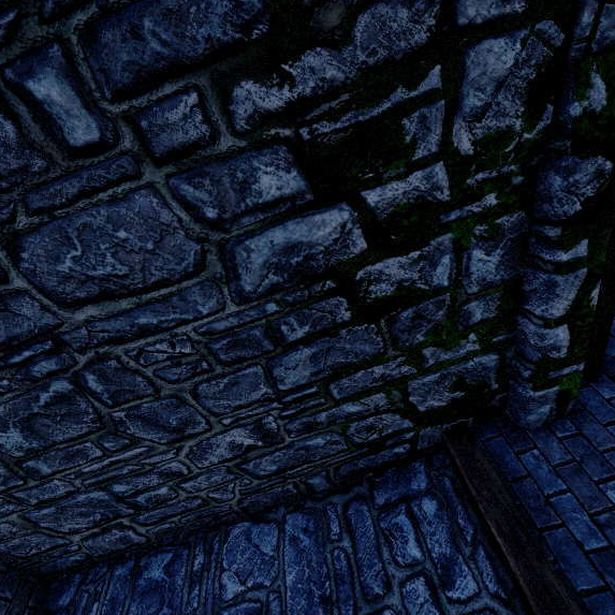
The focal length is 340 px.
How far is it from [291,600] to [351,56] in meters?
3.86

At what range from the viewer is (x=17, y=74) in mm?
1399

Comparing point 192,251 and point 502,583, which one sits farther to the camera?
point 502,583

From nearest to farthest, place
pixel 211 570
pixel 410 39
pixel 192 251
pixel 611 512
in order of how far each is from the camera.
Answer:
pixel 410 39
pixel 192 251
pixel 611 512
pixel 211 570

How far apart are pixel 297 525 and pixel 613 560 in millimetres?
2448

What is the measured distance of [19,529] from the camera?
314cm

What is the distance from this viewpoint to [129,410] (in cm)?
249

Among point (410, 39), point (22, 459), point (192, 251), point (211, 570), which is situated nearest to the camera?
point (410, 39)

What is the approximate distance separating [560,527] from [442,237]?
89.5 inches

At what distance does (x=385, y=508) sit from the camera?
319cm

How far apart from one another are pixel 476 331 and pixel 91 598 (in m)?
4.54

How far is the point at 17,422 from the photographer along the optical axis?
7.92 feet

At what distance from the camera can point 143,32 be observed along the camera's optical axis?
54.2 inches

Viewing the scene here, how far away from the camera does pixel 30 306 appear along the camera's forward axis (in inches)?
76.7

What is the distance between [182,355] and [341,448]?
5.61ft

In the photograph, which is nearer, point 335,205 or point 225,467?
point 335,205

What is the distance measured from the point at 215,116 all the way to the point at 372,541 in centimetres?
343

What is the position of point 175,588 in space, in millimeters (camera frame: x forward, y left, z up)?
(3285, 1270, -2714)

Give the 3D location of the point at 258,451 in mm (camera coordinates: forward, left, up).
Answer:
(2972, 427, -1254)

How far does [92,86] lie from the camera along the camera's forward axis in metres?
1.45

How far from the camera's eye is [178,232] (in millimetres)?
1829

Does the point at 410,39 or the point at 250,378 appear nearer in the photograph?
the point at 410,39

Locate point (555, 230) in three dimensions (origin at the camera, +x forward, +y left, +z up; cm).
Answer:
(196, -143, 44)
